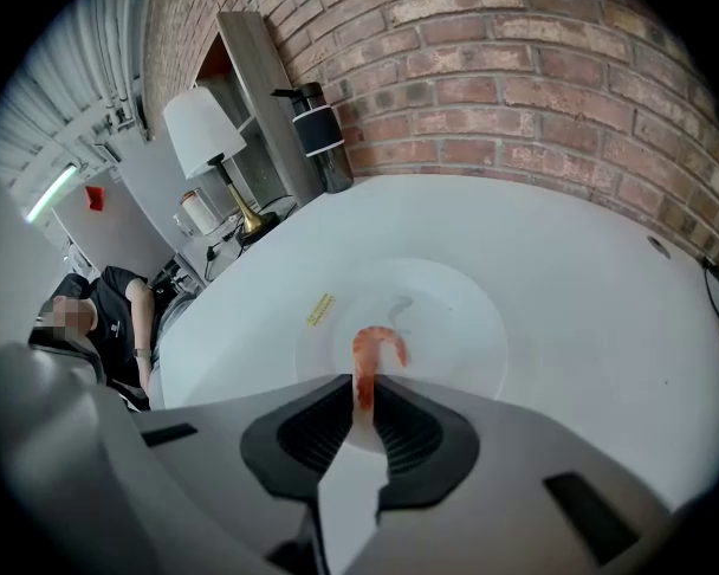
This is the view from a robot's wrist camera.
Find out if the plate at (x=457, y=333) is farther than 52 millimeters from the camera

Yes.

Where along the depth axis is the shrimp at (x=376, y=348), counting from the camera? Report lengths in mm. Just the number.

127

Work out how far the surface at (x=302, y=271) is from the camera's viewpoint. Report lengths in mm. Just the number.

218

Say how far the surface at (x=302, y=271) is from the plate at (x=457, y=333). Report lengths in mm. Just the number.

182

